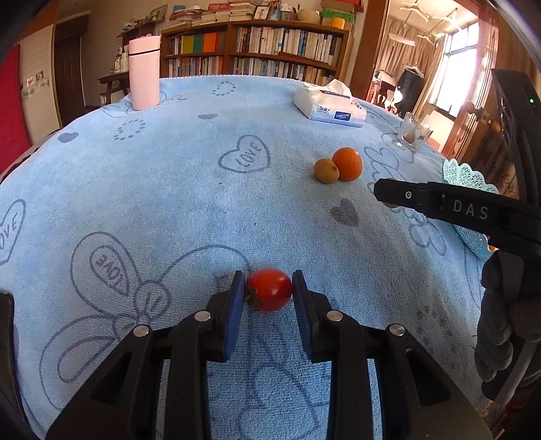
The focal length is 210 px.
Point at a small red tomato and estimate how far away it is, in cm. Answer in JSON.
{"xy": [269, 286], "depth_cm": 11.3}
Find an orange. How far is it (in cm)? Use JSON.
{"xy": [346, 158], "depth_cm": 21.1}
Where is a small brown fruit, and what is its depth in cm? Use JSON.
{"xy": [325, 171], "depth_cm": 20.8}
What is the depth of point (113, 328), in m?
0.090
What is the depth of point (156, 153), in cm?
21.0
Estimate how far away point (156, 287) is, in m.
0.117
